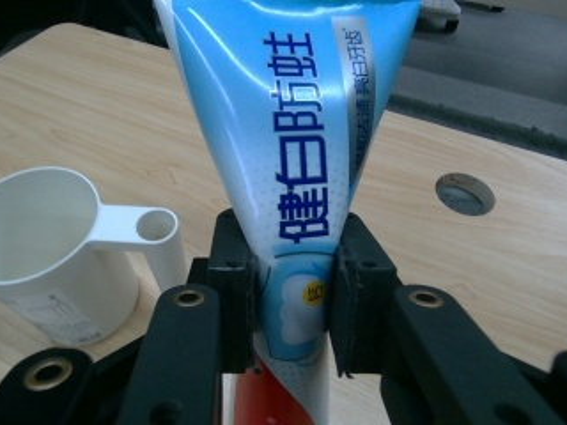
Question: Depth reading at point (420, 261)? Give it in mm.
Answer: Around 302 millimeters.

Question: hey which is further back, the cup @ (32, 252) or point (296, 142)
Answer: The cup @ (32, 252) lies farther out.

Question: Which of point (367, 392) and point (282, 324) is at the greater distance from the camera?
Answer: Point (367, 392), I'd say.

